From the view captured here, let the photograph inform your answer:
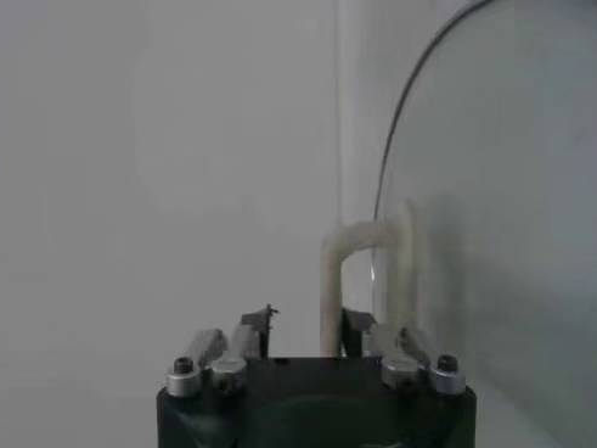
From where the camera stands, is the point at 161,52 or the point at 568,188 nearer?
the point at 568,188

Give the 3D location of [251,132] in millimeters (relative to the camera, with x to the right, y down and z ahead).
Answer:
(-57, -109, 475)

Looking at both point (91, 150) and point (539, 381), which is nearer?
point (539, 381)

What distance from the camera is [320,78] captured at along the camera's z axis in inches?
18.96

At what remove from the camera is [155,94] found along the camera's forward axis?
455 millimetres

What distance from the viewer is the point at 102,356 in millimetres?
471

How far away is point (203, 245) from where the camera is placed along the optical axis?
47.9cm

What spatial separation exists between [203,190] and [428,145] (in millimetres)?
307

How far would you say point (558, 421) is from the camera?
13.1 centimetres

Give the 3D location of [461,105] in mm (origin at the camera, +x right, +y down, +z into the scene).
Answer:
(77, -56, 192)

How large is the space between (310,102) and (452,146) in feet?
1.012

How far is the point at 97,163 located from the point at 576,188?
462 millimetres

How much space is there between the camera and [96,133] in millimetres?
450

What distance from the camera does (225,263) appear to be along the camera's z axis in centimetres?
48.7

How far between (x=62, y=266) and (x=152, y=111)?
8.25 inches

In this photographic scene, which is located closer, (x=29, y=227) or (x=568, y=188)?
(x=568, y=188)

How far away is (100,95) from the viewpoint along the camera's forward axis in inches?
17.61
